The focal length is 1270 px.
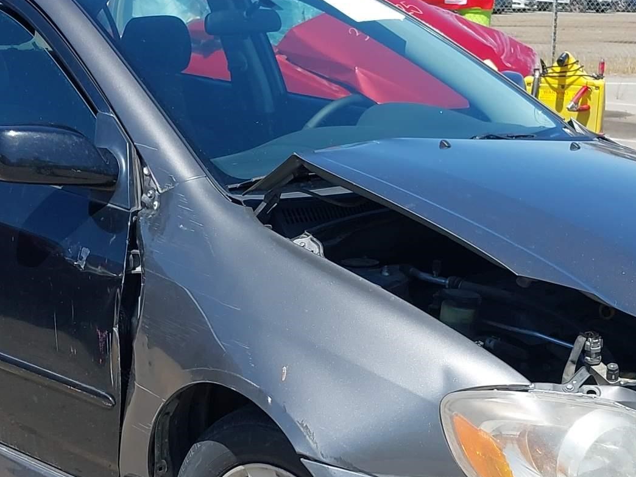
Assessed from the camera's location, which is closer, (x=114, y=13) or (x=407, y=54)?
(x=114, y=13)

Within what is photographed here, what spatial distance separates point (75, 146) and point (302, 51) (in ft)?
3.40

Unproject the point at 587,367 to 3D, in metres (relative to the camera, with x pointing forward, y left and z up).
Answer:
(2.65, -0.56, -0.27)

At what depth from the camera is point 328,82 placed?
3797 mm

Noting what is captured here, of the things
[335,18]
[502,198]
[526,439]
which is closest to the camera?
[526,439]

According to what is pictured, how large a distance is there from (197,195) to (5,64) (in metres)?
0.85

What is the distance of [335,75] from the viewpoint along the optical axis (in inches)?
151

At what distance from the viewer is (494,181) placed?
10.0 ft

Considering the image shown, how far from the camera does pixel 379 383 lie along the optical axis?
8.38 ft

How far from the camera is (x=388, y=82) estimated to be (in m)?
3.95

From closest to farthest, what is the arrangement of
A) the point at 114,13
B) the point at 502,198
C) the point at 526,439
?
1. the point at 526,439
2. the point at 502,198
3. the point at 114,13

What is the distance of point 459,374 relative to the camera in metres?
2.50

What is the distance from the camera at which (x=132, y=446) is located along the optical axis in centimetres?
307

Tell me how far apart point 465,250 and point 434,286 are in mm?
143

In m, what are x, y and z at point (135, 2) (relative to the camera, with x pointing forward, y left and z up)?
(3.58, 0.51, 0.66)

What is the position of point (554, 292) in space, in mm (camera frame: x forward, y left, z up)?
(2927, -542, -123)

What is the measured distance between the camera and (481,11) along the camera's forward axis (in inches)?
588

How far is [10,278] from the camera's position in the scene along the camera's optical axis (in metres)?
3.31

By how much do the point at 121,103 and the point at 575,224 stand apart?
1.17 metres

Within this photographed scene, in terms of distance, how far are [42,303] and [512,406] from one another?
1.33 metres

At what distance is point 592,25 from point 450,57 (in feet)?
115

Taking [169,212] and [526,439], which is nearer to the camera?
[526,439]

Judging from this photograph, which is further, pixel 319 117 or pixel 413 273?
pixel 319 117
